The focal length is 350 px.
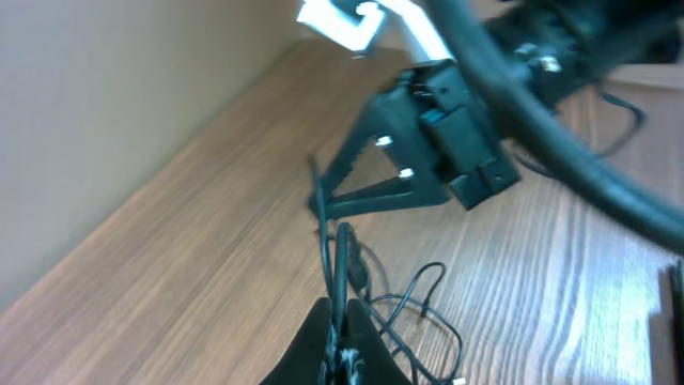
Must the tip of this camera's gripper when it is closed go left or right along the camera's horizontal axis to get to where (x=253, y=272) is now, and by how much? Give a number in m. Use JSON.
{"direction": "left", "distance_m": 0.115}

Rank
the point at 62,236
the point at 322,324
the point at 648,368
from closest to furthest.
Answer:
the point at 322,324 < the point at 648,368 < the point at 62,236

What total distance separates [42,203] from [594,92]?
2.961 feet

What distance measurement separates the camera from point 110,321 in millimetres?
426

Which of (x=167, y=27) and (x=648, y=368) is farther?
(x=167, y=27)

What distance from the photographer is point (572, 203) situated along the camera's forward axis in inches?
18.49

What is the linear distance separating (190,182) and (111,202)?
0.128 m

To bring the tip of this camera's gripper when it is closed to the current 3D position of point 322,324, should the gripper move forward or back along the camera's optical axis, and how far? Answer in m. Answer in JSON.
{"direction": "back", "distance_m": 0.020}

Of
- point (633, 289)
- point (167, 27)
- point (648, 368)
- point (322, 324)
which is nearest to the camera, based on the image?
point (322, 324)

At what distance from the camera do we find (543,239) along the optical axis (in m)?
0.439

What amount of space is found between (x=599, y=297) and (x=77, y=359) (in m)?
0.601

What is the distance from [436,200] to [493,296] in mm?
273

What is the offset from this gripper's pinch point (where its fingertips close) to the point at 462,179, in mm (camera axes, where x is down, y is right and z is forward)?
(-40, 56, 65)

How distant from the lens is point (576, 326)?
0.368 metres

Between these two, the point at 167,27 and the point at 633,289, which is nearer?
the point at 633,289

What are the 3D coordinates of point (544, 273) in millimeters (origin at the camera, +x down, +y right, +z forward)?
(95, 241, 410)

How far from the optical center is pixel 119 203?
0.570m

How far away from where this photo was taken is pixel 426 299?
0.403 meters

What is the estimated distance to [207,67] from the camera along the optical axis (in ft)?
2.147

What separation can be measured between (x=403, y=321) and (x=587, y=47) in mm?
318

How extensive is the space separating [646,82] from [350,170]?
709 millimetres

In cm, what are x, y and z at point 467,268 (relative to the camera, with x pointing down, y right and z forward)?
(9.2, 15.3, 42.3)

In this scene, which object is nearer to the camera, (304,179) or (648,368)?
(648,368)

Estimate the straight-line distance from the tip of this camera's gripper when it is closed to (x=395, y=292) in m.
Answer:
0.335

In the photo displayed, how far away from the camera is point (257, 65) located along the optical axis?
770 millimetres

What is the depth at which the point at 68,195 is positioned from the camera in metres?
0.499

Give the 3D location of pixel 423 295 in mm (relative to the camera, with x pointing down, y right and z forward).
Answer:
(120, 96, 408)
